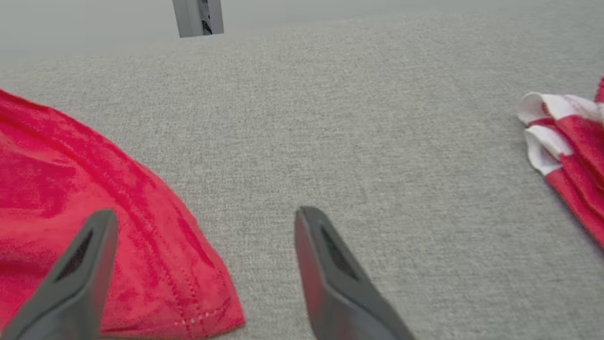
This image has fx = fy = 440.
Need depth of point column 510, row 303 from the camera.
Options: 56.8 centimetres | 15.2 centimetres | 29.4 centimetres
15.2 centimetres
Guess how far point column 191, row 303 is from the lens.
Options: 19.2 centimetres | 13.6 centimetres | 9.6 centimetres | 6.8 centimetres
13.6 centimetres
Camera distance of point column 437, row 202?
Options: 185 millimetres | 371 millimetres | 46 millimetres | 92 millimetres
185 millimetres
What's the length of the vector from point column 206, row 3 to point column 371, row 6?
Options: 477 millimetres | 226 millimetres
226 millimetres
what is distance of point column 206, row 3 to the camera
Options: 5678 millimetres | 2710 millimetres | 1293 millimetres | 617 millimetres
617 millimetres
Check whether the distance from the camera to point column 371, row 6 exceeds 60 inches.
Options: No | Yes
No
